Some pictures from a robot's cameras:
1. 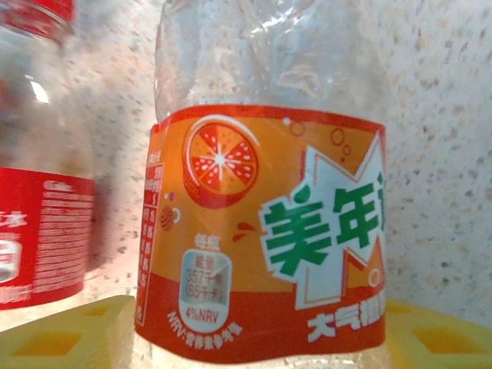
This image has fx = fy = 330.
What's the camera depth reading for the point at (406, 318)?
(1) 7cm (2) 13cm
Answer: (1)
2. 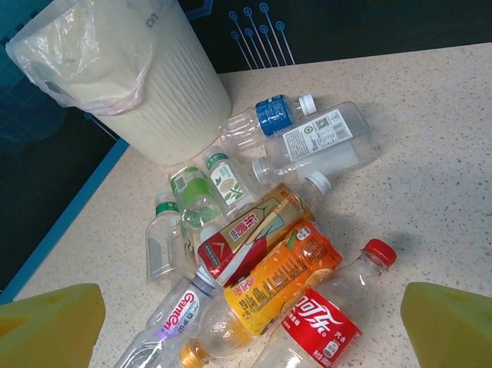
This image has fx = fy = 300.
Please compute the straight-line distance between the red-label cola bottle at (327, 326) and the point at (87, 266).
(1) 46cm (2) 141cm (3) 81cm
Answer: (1)
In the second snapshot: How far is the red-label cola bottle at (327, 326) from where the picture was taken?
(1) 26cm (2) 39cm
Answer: (1)
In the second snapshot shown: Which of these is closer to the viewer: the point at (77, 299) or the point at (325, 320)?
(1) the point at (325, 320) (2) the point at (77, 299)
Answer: (2)
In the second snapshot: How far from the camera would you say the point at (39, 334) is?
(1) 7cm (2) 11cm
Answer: (1)
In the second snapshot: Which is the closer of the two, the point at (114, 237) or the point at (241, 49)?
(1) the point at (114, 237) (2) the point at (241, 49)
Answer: (1)
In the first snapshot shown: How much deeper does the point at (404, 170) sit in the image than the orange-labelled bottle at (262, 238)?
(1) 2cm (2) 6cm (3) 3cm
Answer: (2)
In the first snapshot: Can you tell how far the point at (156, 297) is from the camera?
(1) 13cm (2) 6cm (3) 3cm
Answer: (2)
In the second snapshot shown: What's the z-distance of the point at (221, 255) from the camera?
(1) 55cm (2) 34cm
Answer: (2)
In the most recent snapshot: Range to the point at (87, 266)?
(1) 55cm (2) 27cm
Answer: (1)
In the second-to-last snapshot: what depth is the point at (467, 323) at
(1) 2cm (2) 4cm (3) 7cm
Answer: (3)
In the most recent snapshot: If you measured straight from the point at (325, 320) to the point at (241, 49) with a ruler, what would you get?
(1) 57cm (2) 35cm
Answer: (1)
